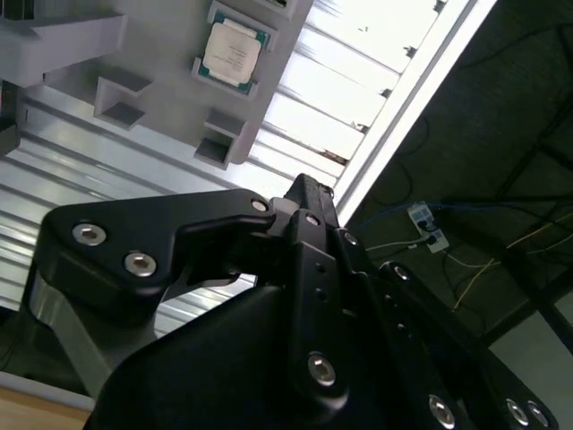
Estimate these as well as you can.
The 3D distance between the cpu at 234,53 and the surface at 261,152 comes to 103 millimetres.
The surface at 563,260 and the cpu at 234,53 differ in depth, and the closer of them is the cpu at 234,53.
The surface at 387,278 has a depth from the camera of 116 millimetres.
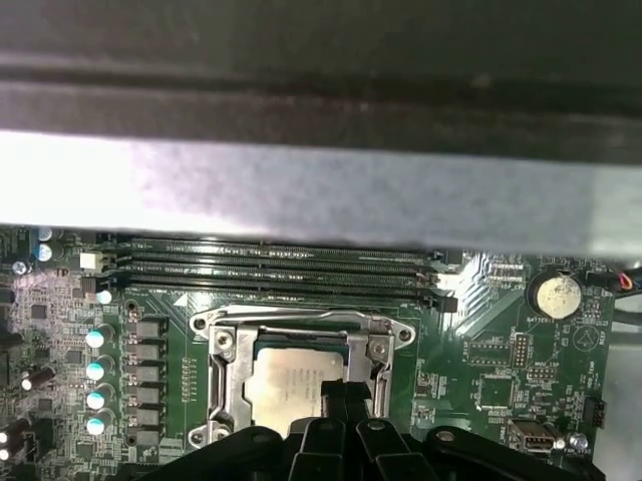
The 3D distance between the round coin battery at 558,295 and the cpu at 285,389 comes to 130 millimetres.
The surface at 336,362 has a depth from the camera of 178 millimetres.
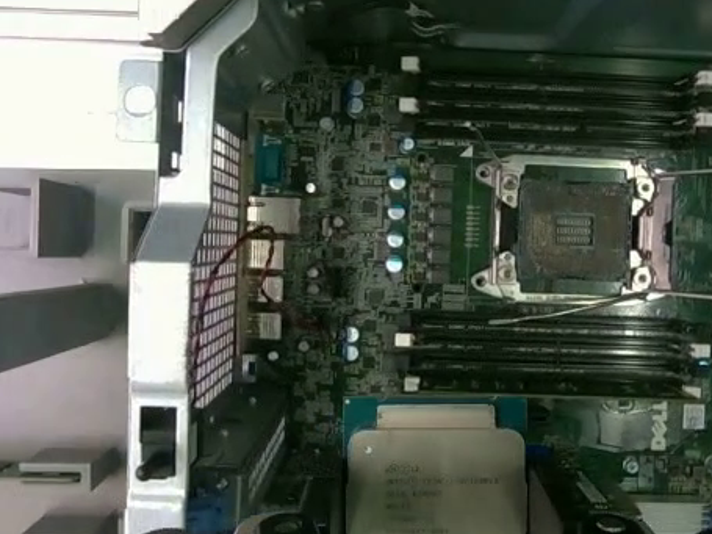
The 3D distance between the green motherboard at 371,251 and the open socket at 576,232 comes to 107 millimetres.
The open socket at 576,232 has a depth from the camera of 313 millimetres.
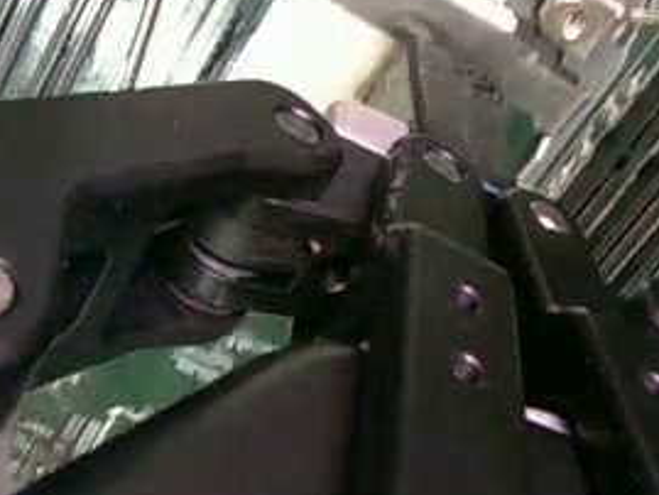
The 3D distance between the surface at 645,415 and the cpu at 317,42 comes to 92 millimetres.
The cpu at 317,42 has a depth from the camera of 161 millimetres.
